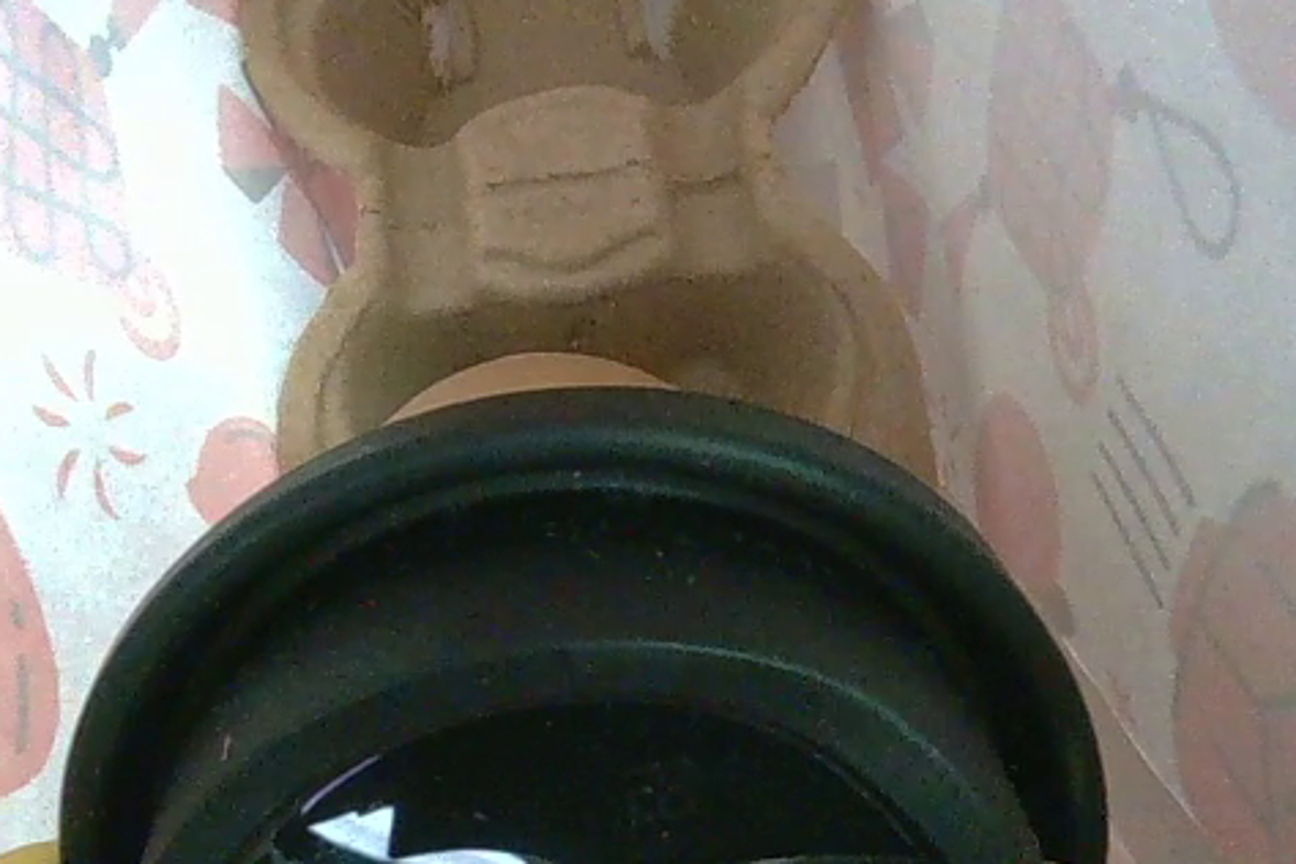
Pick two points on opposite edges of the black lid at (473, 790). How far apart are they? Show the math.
Real span ≈ 8.3 cm
Edge pixels: (66, 790), (1100, 790)
Span in pixels = 1100 - 66 = 1034 px
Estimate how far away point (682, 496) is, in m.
0.08
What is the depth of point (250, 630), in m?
0.08
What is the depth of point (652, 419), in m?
0.08
